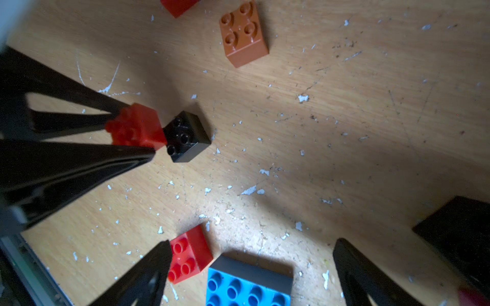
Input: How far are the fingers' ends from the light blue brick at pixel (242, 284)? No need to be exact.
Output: Approx. 5 cm
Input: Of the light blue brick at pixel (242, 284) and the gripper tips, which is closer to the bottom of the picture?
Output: The light blue brick at pixel (242, 284)
